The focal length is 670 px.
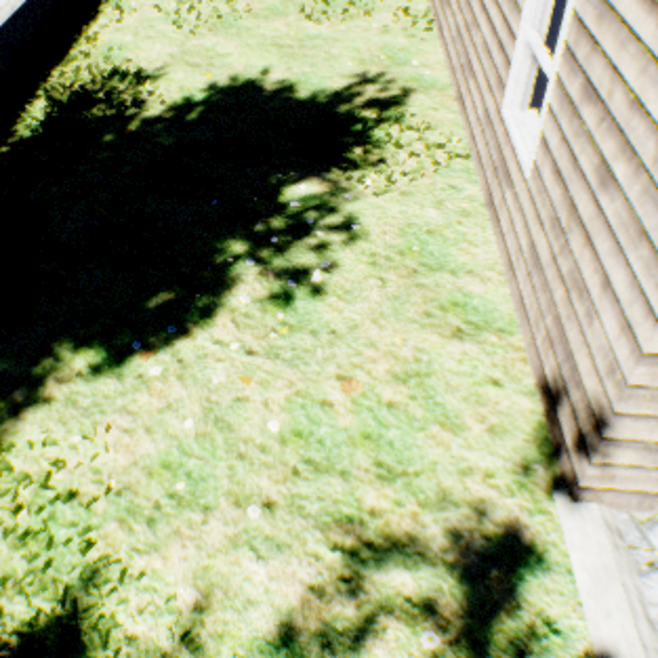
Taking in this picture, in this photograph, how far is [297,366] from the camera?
17.0ft

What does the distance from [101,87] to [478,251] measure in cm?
521

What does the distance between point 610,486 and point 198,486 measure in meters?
2.47

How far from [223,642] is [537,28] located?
4865mm

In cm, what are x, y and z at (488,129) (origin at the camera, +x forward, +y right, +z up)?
(644, 151, 195)

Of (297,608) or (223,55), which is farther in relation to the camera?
(223,55)

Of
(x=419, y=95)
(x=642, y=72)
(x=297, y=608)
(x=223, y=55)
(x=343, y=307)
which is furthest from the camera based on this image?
(x=223, y=55)

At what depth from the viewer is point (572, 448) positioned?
451cm

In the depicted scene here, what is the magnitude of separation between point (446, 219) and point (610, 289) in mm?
2742

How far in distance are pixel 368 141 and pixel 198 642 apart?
5136 millimetres

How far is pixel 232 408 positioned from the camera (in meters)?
4.91

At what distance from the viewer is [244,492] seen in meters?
4.50

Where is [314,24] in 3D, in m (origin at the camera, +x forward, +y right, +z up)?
(9.55, -0.21, 4.61)

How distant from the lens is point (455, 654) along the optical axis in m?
4.00

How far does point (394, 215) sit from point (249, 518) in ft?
10.7

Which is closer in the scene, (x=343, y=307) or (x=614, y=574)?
(x=614, y=574)

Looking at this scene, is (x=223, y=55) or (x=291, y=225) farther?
(x=223, y=55)

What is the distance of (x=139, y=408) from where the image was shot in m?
4.86

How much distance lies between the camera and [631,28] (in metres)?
3.48

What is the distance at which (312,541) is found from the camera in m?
4.33

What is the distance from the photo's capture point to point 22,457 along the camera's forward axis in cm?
454

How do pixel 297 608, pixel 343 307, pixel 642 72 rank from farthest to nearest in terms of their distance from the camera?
1. pixel 343 307
2. pixel 297 608
3. pixel 642 72

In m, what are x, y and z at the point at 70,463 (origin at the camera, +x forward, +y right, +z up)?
(4.54, -1.74, -0.87)
